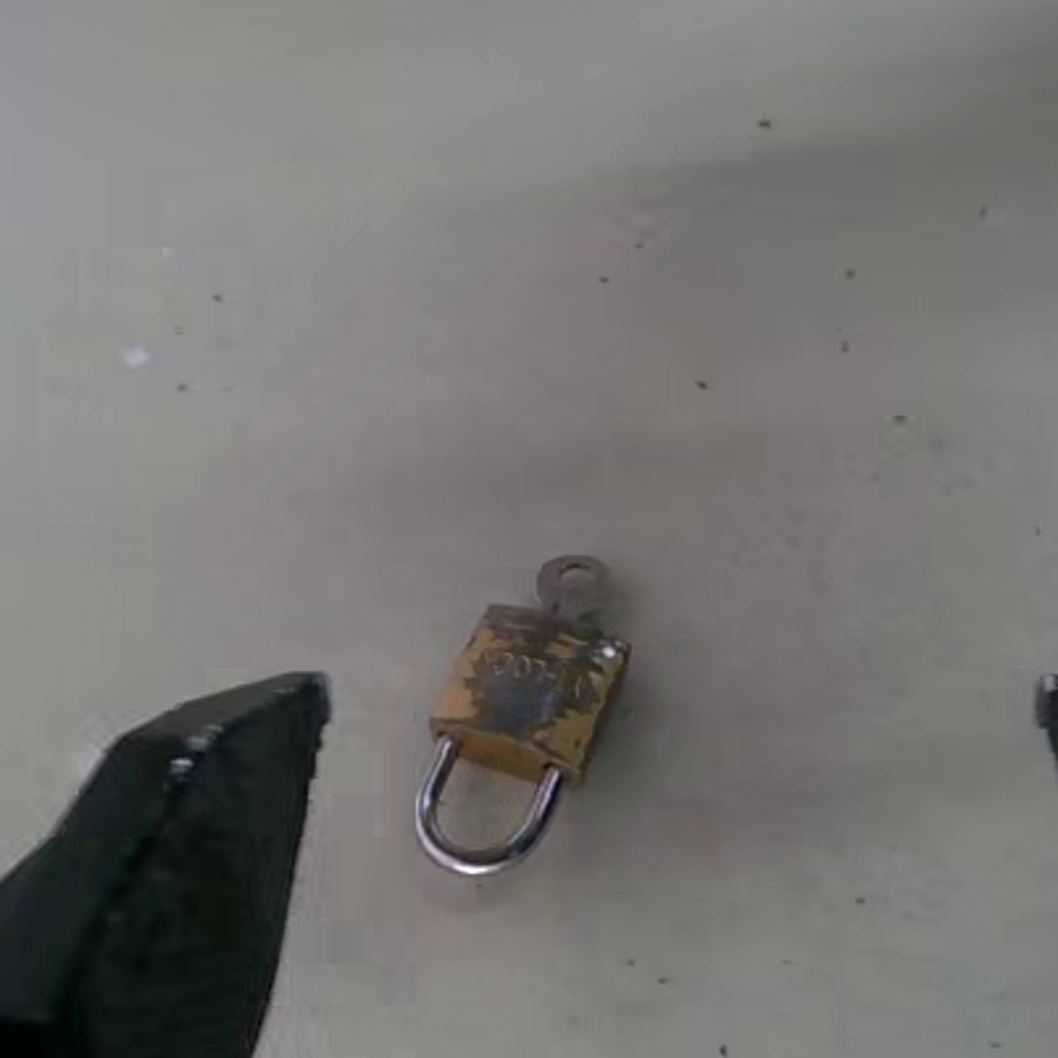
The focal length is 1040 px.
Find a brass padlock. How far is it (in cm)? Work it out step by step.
Pixel: (540, 672)
Opposite edges: (451, 679), (590, 749)
Size in the image = sqrt((590 - 451)**2 + (749 - 679)**2) = 156 px
Physical size ~ 2.2 cm
Depth = focal length * physical size / size in the image = 1040 * 2.2 / 156 = 14.7 cm
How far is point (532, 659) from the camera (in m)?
0.149
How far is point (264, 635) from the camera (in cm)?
16.5
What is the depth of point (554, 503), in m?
0.180
